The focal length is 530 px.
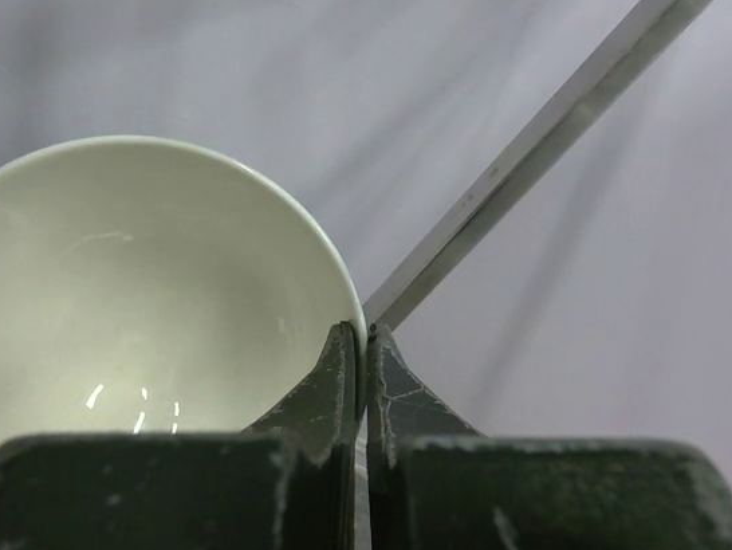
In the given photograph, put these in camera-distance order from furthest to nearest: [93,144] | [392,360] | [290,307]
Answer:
[290,307], [93,144], [392,360]

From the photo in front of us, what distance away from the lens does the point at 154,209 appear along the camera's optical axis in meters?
0.151

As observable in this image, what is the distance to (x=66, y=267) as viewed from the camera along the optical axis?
15.2 cm

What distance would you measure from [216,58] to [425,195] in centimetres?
11.3

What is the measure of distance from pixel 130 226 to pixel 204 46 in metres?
0.108

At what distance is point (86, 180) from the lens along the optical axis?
0.459ft

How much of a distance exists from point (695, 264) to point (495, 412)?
0.479ft

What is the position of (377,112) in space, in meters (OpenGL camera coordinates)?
(0.005, 0.074, -0.238)

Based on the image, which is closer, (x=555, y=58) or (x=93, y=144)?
(x=93, y=144)

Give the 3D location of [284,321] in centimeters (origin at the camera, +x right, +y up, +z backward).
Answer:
(-2.6, -1.5, -16.5)

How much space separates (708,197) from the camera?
269mm

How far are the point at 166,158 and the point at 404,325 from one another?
18.1cm

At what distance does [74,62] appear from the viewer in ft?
0.729

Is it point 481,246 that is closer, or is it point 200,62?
point 200,62

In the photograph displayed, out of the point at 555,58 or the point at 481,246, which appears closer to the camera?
the point at 555,58

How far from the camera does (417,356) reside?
1.007ft

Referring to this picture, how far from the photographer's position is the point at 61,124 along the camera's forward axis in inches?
9.20

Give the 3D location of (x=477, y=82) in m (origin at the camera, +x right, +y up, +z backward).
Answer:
(0.050, 0.087, -0.235)

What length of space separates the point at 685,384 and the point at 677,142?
0.549 ft

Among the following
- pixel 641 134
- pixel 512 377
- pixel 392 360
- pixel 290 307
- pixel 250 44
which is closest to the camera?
pixel 392 360

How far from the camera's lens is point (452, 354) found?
1.010 ft

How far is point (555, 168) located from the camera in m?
0.254
